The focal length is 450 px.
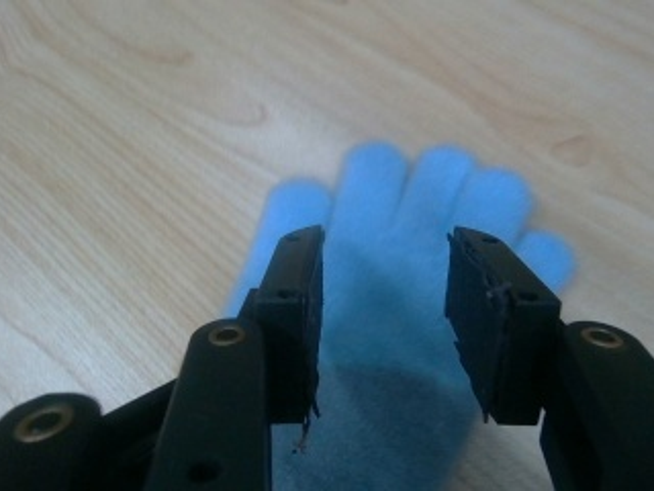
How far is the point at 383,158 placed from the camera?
14.5 cm

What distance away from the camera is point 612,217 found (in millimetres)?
137

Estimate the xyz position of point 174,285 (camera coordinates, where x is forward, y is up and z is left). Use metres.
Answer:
(0.134, -0.012, 0.045)

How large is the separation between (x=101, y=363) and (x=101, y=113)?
0.089m

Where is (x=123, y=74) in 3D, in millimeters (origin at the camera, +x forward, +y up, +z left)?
(168, 64, 76)

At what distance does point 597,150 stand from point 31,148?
194mm

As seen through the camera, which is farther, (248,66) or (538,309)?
(248,66)

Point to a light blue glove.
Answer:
(401, 307)

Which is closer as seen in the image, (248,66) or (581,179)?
(581,179)

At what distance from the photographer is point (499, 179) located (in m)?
0.141

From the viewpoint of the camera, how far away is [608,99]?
0.155 meters

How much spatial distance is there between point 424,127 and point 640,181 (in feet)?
0.240

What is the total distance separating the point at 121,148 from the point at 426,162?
0.104m

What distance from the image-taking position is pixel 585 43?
0.166 metres

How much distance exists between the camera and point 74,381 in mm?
124

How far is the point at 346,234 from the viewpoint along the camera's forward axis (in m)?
0.130

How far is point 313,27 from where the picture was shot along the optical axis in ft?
0.572

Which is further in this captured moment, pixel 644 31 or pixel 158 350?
pixel 644 31
